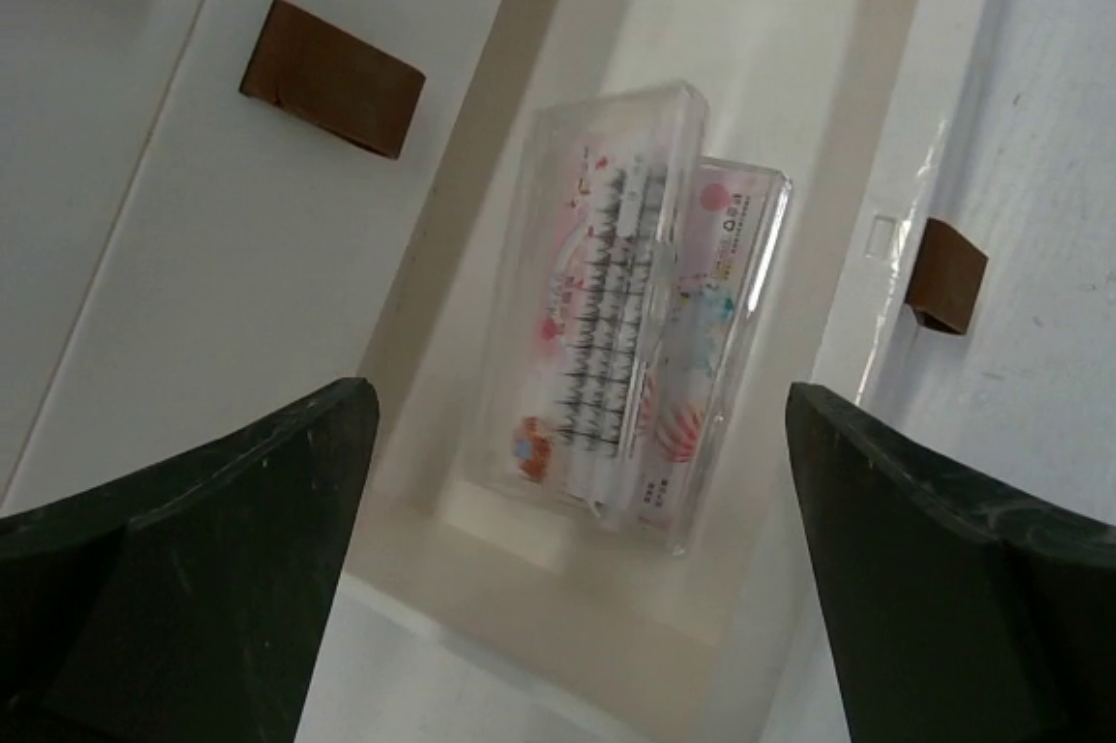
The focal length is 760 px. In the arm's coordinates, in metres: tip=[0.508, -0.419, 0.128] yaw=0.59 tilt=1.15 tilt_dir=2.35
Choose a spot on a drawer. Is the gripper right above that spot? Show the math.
Drawer: at (264, 231)
Where the gripper would land: (715, 433)
Gap right in the picture ≈ -0.065 m
Gap up in the picture ≈ 0.038 m
Picture right, in the arm's axes = (cos(yaw), sin(yaw)) = (cos(0.59), sin(0.59)) = (0.831, 0.556)
Picture up, in the arm's axes = (-sin(yaw), cos(yaw)) = (-0.556, 0.831)
Move = gap right × picture right + gap up × picture up = -0.065 × (0.831, 0.556) + 0.038 × (-0.556, 0.831) = (-0.075, -0.005) m
Goal = tip + move = (0.508, -0.419) + (-0.075, -0.005) = (0.433, -0.424) m
Distance to move = √((-0.075)² + (-0.005)²) = 0.075 m
Lined up (within 0.02 m)? 0.075 ≥ 0.02, so no
